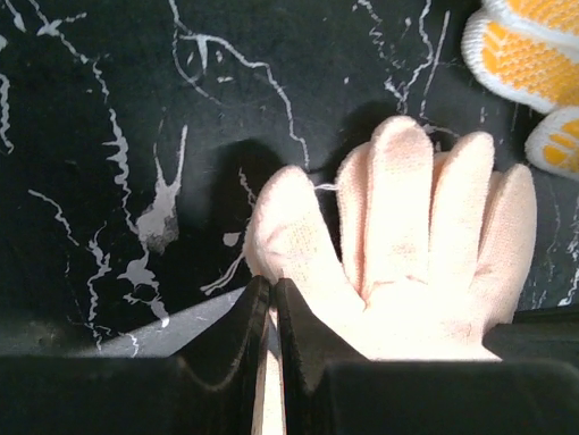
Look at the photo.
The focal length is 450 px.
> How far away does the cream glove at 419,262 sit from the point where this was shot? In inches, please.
6.6 inches
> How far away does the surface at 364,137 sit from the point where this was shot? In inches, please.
6.2 inches
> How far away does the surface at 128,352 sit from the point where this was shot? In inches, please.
5.5 inches
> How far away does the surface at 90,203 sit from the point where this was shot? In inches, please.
4.8 inches
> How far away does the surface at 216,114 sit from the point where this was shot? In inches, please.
5.1 inches
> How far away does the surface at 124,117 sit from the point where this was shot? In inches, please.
4.7 inches
